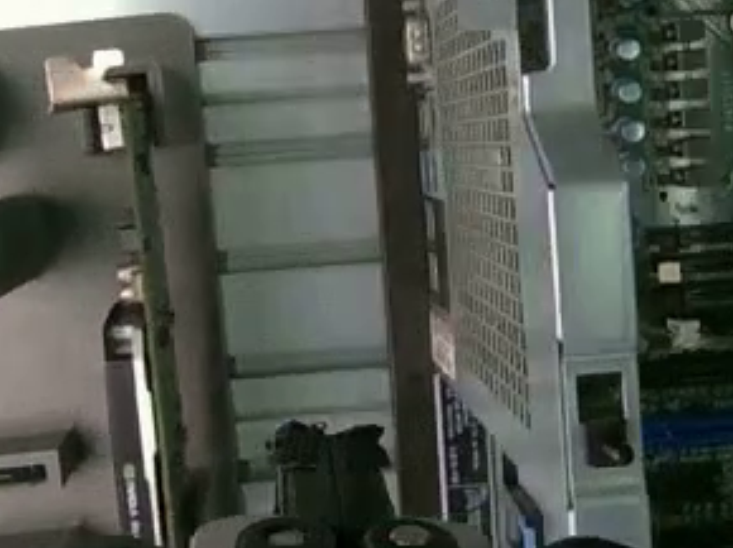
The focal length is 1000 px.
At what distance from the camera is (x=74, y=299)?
1.187 feet

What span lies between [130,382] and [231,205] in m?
0.097

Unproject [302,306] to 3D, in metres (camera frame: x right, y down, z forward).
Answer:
(-0.025, 0.012, 0.376)

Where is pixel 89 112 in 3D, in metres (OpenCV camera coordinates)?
(-0.090, -0.052, 0.313)

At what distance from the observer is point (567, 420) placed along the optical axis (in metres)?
0.218

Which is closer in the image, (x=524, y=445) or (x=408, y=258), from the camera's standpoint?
(x=524, y=445)

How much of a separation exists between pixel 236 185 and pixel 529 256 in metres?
0.164

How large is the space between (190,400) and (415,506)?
0.091 meters

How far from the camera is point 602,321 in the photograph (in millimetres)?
215

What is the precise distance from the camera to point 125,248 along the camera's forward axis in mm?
363

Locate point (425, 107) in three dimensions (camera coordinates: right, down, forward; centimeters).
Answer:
(2.0, -5.7, 33.8)

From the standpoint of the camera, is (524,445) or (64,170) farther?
(64,170)

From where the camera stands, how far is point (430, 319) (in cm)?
36.8

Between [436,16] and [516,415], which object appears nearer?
[516,415]

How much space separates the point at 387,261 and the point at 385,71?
0.069 m

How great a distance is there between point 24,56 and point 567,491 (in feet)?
0.801

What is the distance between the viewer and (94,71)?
0.781ft

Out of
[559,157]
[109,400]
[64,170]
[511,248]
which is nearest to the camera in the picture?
[559,157]

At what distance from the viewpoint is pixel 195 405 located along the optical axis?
37.3 centimetres

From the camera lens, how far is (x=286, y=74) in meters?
0.364

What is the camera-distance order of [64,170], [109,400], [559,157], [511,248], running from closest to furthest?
[559,157], [511,248], [109,400], [64,170]

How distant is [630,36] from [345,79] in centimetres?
10.3

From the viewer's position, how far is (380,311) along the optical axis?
379mm
